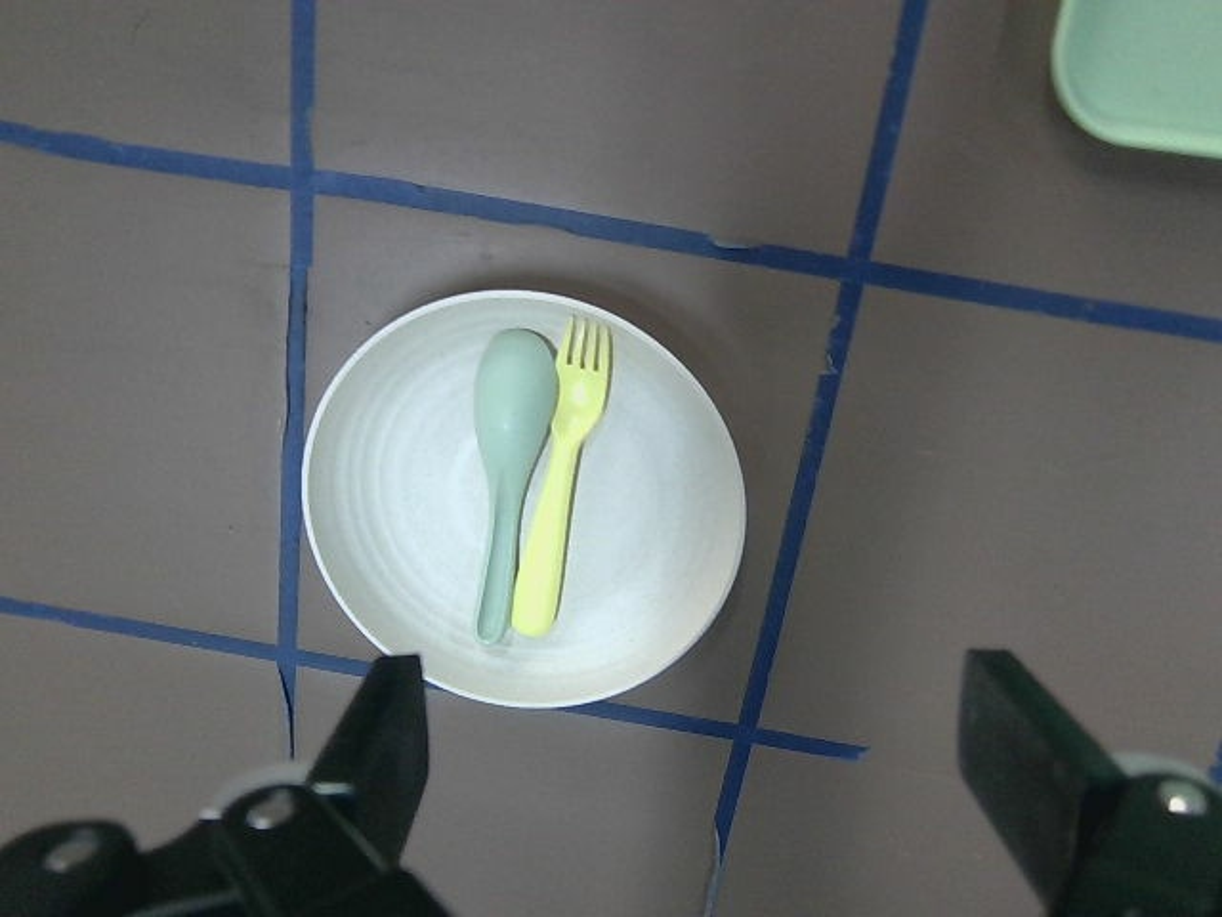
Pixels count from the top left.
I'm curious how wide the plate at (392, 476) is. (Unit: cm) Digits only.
20
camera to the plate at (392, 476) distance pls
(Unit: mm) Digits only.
420
